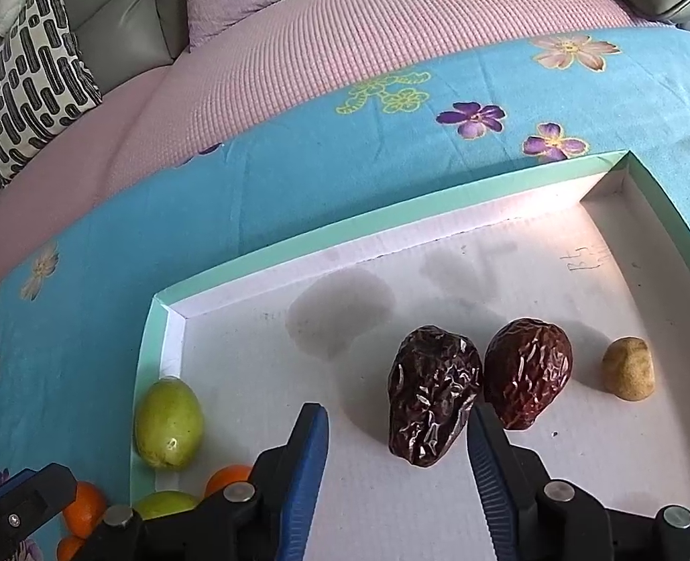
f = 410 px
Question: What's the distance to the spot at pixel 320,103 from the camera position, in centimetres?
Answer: 34.2

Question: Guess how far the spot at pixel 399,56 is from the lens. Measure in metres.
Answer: 0.367

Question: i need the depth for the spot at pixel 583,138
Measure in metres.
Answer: 0.221

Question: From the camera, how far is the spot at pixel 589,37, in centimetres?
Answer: 28.1

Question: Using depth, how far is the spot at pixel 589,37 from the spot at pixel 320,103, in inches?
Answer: 10.2

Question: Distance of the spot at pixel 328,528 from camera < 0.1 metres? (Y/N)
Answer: N

